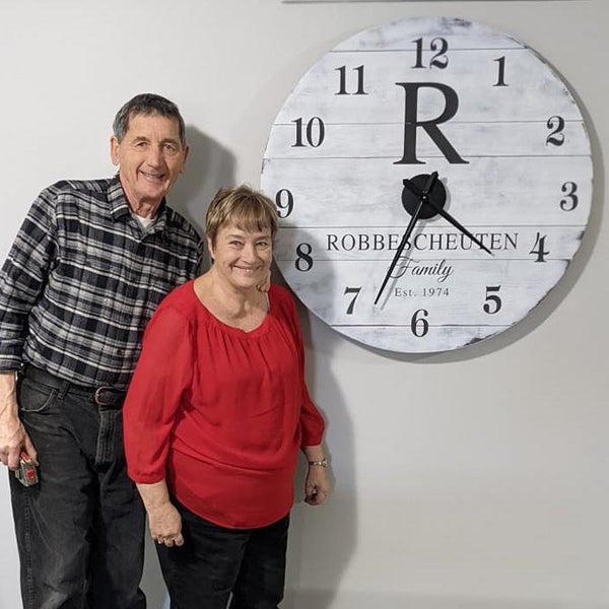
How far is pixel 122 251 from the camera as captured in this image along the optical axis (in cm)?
120

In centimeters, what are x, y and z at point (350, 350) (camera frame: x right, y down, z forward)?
(10, 10, 141)

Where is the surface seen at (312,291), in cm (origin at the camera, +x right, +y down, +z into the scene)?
(2, -3, 134)

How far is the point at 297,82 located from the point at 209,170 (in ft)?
0.84

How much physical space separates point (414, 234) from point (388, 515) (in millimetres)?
646

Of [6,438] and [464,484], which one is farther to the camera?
[464,484]

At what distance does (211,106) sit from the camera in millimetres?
1320

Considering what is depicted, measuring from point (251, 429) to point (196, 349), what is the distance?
183 mm

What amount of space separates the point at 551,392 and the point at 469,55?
29.0 inches

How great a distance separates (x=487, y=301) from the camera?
1.34 meters

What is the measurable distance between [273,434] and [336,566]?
49 cm

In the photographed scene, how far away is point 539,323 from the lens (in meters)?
1.39

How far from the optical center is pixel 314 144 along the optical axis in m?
1.30

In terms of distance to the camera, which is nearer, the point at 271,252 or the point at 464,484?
the point at 271,252

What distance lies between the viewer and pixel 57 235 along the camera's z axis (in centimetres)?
117

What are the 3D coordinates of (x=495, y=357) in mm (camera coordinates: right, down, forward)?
(418, 117, 1404)

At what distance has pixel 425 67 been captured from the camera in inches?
50.5

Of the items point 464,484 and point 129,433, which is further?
point 464,484

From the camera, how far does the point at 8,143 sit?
134 centimetres

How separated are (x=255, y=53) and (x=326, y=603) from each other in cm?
124

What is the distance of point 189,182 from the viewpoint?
4.47 feet
